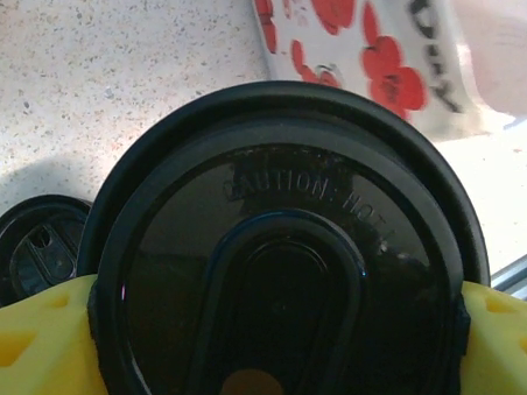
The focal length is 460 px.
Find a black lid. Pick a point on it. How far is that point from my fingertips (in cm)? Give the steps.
Where the fingertips would meet: pixel (276, 308), depth ~ 9.3 cm
Black lid: pixel (282, 234), depth ~ 8.4 cm
Forward = object depth - fingertip depth = 8.4 - 9.3 = -0.9 cm
Right of the fingertips ~ 0.1 cm
Down from the fingertips ~ -1.7 cm
Straight-line distance = sqrt(forward**2 + right**2 + down**2) = sqrt((-0.9)**2 + 0.1**2 + (-1.7)**2) = 1.9 cm
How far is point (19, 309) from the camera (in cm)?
7.6
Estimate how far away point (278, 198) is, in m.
0.084
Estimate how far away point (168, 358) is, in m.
0.084
